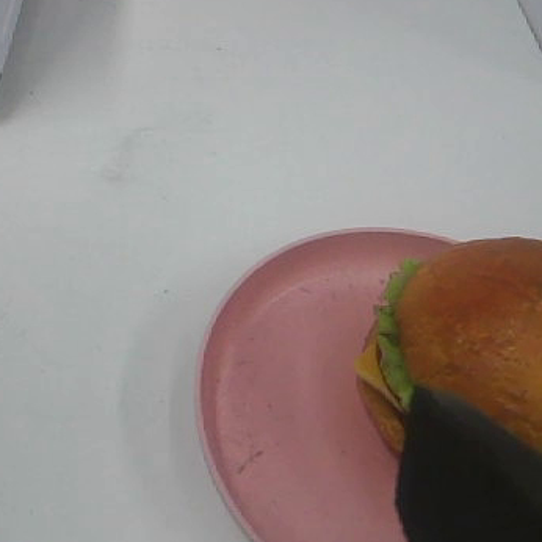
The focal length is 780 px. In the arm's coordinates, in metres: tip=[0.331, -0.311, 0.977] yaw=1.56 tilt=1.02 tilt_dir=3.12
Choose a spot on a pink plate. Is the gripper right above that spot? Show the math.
Pink plate: pixel (281, 436)
Spot straight below the gripper: below the picture
Error right in the picture ≈ 0.061 m
Error up in the picture ≈ 0.111 m
Picture right, in the arm's axes = (cos(yaw), sin(yaw)) = (cos(1.56), sin(1.56)) = (0.011, 1.000)
Picture up, in the arm's axes = (-sin(yaw), cos(yaw)) = (-1.000, 0.011)
Move = error right × picture right + error up × picture up = 0.061 × (0.011, 1.000) + 0.111 × (-1.000, 0.011) = (-0.110, 0.062) m
New position = tip + move = (0.331, -0.311) + (-0.110, 0.062) = (0.221, -0.249) m
Distance to move = √((-0.110)² + 0.062²) = 0.126 m
Lined up (within 0.02 m)? 0.126 ≥ 0.02, so no
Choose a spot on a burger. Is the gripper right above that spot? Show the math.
Burger: pixel (523, 348)
Spot straight below the gripper: below the picture
Error right in the picture ≈ 0.142 m
Error up in the picture ≈ 0.106 m
Picture right, in the arm's axes = (cos(yaw), sin(yaw)) = (cos(1.56), sin(1.56)) = (0.011, 1.000)
Picture up, in the arm's axes = (-sin(yaw), cos(yaw)) = (-1.000, 0.011)
Move = error right × picture right + error up × picture up = 0.142 × (0.011, 1.000) + 0.106 × (-1.000, 0.011) = (-0.104, 0.143) m
New position = tip + move = (0.331, -0.311) + (-0.104, 0.143) = (0.227, -0.168) m
Distance to move = √((-0.104)² + 0.143²) = 0.177 m
Lined up (within 0.02 m)? 0.177 ≥ 0.02, so no
